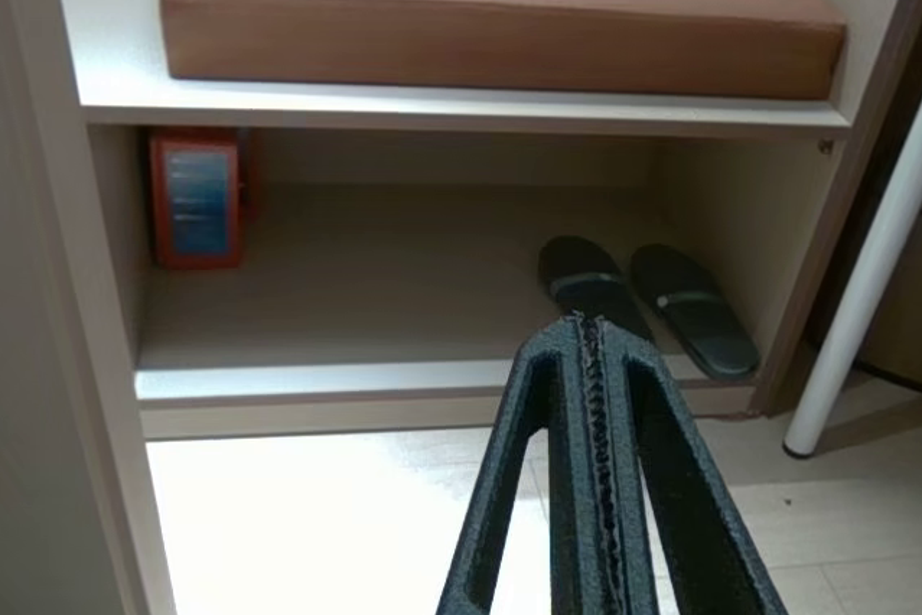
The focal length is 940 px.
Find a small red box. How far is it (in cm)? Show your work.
Pixel: (196, 199)
Edge pixels: (150, 199), (240, 199)
Size in pixels = 240 - 150 = 90 px
True size: about 11.0 cm
Distance from the camera = focal length * true size / size in pixels = 940 * 11.0 / 90 = 114.9 cm
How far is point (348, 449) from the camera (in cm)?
111.7
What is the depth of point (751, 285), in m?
1.224
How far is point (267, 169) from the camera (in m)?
1.426
